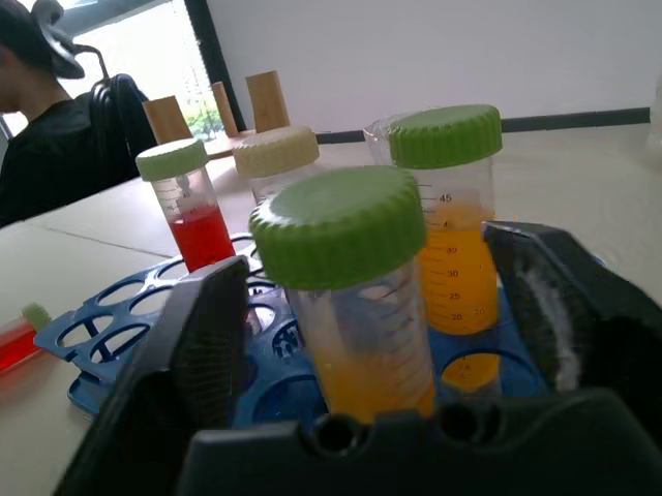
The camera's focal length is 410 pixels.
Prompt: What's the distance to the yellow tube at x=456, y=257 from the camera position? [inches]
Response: 5.5 in

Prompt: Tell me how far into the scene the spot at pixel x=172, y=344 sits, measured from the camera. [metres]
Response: 0.067 m

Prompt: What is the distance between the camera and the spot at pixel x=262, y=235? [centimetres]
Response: 8.0 cm

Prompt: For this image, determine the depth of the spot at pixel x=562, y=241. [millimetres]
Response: 76 mm

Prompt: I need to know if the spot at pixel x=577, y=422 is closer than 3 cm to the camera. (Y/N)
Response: N

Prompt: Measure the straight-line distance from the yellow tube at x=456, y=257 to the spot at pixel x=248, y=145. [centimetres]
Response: 9.1 cm

